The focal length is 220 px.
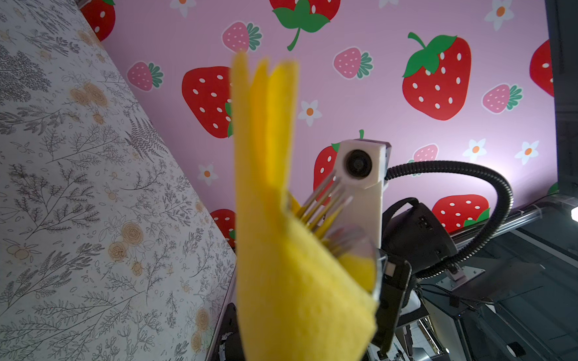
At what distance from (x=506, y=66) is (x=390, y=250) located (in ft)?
2.057

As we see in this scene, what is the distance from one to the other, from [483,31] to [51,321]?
2.963 feet

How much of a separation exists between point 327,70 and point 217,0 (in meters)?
0.303

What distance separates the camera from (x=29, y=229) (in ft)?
0.779

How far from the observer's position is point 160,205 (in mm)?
449

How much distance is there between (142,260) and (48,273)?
124 millimetres

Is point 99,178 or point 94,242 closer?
point 94,242

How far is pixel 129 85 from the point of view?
1.908 feet

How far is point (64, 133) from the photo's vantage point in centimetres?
32.4

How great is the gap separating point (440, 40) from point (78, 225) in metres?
0.785

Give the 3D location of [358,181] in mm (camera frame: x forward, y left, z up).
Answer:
(175, -54, -2)

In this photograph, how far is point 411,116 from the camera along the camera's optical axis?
0.595m

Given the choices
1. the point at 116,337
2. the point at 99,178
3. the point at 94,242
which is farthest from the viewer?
the point at 99,178

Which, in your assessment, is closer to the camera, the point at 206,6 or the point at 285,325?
the point at 285,325

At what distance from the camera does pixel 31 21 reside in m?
0.357

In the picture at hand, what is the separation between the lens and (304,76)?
57.1cm

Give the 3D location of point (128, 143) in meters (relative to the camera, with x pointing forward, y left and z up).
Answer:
(0.442, 0.326, 0.071)

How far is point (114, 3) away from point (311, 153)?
1.940 feet

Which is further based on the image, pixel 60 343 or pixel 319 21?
pixel 319 21

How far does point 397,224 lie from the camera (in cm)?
24.3

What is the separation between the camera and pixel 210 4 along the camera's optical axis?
1.748ft

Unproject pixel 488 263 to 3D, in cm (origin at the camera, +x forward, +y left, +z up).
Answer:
(67.0, -59.8, -23.2)

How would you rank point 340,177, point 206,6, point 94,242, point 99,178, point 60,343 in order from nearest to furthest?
point 340,177 → point 60,343 → point 94,242 → point 99,178 → point 206,6
